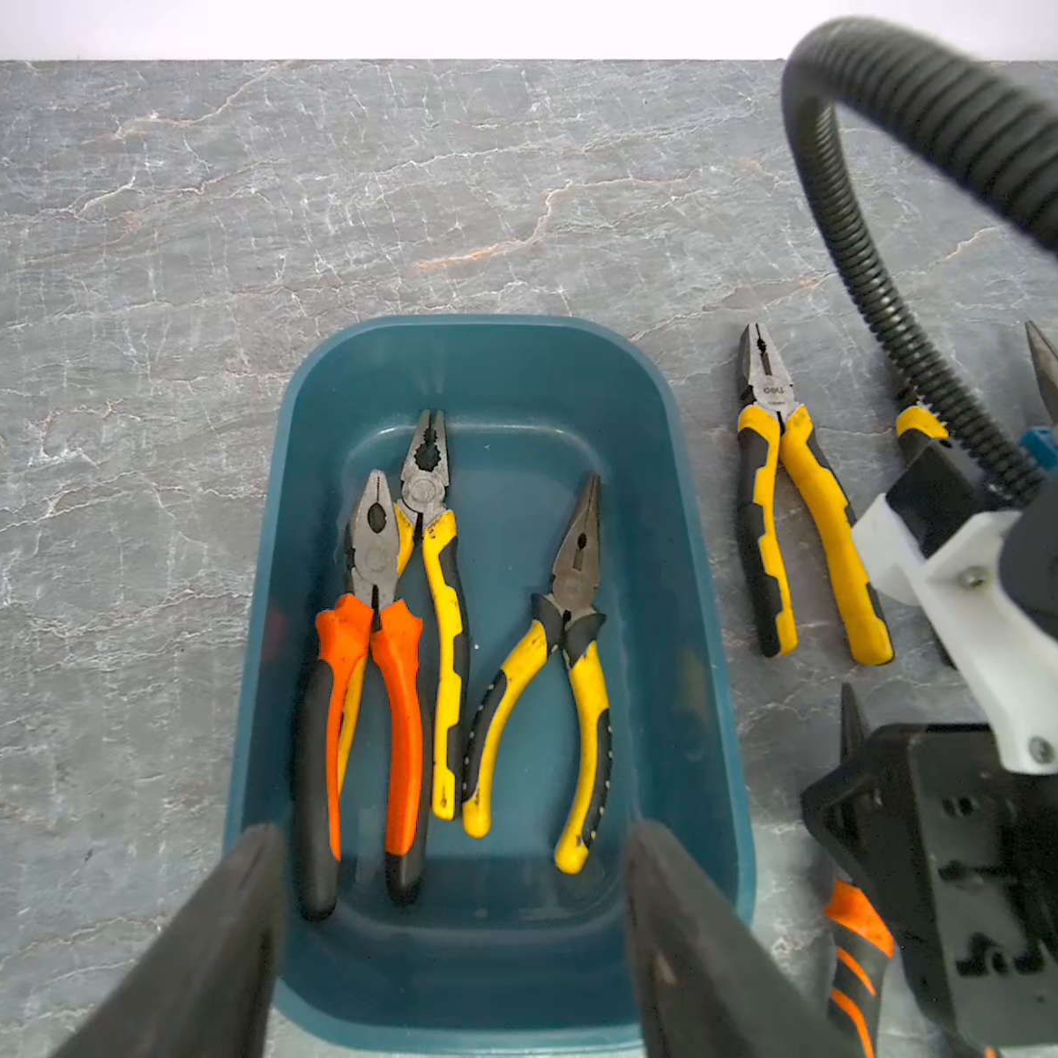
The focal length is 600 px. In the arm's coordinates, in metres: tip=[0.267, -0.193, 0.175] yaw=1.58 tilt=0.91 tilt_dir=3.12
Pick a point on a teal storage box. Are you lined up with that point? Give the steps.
Teal storage box: at (702, 732)
Going straight down, the gripper lands at: (429, 837)
Offset right in the picture: about 0.095 m
Offset up in the picture: about 0.031 m
Picture right, in the arm's axes = (cos(yaw), sin(yaw)) = (cos(1.58), sin(1.58)) = (-0.009, 1.000)
Picture up, in the arm's axes = (-sin(yaw), cos(yaw)) = (-1.000, -0.009)
Move = offset right * picture right + offset up * picture up = 0.095 * (-0.009, 1.000) + 0.031 * (-1.000, -0.009) = (-0.032, 0.095) m
Goal = tip + move = (0.267, -0.193) + (-0.032, 0.095) = (0.235, -0.098) m
Distance to move = sqrt((-0.032)^2 + 0.095^2) = 0.100 m
Lined up (within 0.02 m)? 0.100 >= 0.02, so no
